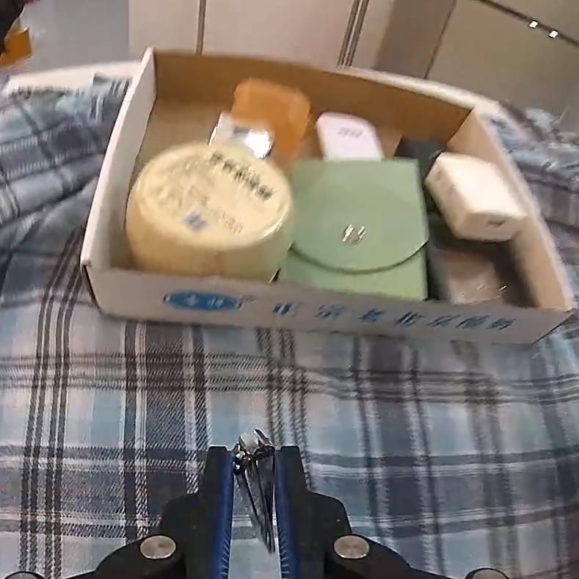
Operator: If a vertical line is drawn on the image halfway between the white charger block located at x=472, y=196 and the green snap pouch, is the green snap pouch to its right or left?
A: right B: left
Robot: B
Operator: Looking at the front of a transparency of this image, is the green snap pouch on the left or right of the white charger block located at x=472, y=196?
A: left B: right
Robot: A
